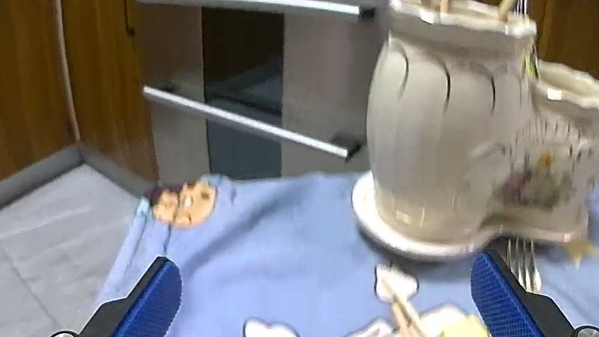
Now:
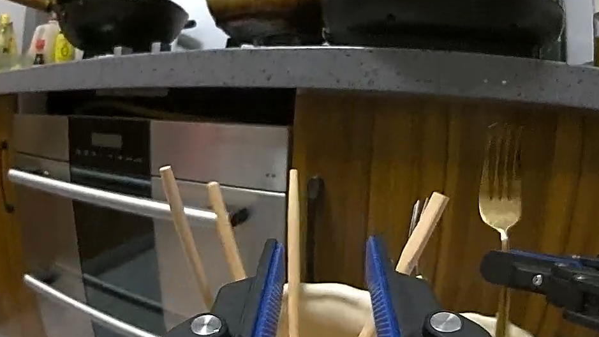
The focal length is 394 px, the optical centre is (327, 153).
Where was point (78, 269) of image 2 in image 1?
[200, 76]
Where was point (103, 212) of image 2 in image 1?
[233, 19]
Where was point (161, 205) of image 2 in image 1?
[294, 2]
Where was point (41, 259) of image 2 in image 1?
[161, 73]
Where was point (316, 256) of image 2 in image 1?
hidden
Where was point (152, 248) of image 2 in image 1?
[278, 50]
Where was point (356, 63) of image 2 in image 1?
out of view
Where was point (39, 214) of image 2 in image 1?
[163, 31]
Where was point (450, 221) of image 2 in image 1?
[547, 37]
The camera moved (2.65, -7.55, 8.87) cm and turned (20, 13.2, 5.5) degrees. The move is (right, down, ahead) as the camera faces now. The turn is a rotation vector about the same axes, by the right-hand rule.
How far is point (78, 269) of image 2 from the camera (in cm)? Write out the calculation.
Match in image 1: (200, 76)
Lens distortion: too large to triangulate
Depth ≈ 57.6 cm
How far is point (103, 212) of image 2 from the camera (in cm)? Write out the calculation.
Match in image 1: (233, 19)
Lens distortion: too large to triangulate
Depth ≈ 53.6 cm
